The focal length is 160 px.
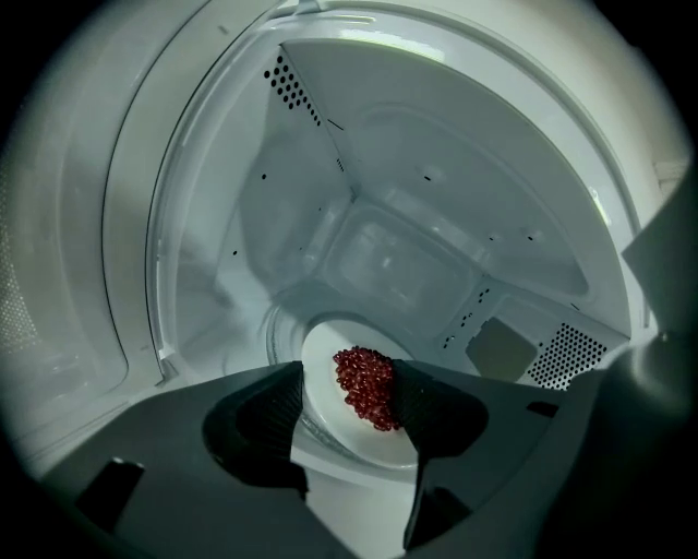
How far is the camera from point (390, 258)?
270 millimetres

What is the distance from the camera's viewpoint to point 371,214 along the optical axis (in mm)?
261

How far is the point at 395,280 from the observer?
10.87 inches

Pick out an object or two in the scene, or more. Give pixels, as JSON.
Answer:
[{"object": "microwave", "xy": [436, 186]}]

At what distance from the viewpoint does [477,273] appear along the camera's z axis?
242 millimetres

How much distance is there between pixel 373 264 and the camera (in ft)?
0.911

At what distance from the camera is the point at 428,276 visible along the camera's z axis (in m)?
0.264

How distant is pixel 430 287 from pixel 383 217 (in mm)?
143

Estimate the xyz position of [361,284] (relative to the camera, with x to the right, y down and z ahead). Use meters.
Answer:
(0.026, 0.009, 0.288)

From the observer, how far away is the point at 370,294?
0.288m

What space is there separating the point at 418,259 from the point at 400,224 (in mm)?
65

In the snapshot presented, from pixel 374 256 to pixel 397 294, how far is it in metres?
0.078

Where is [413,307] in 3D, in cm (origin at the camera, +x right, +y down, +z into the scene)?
(11.8, 5.0, 27.8)

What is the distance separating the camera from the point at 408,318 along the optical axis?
28.3 centimetres

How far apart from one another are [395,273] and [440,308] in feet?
0.338
